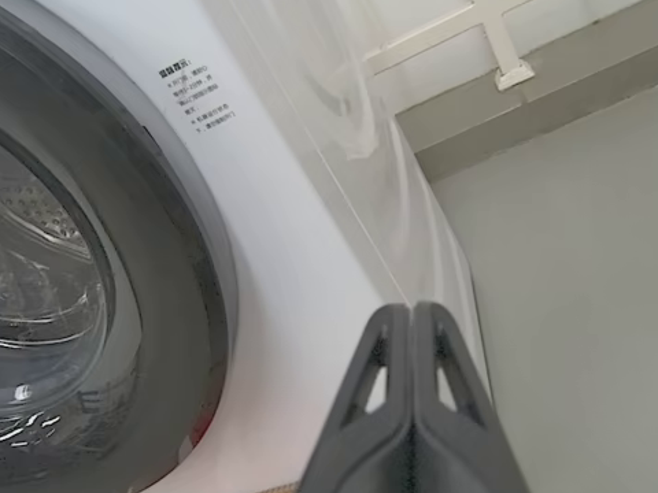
**Taking depth into account, what's the distance between point 540,30 and point 248,36?**
about 100.8 centimetres

**How far does the camera sit from point 540,30?**
about 129.2 centimetres

**Quick one: depth of point 437,89?**
about 131.8 centimetres

**What's the depth to point 248,36?**
about 45.4 centimetres

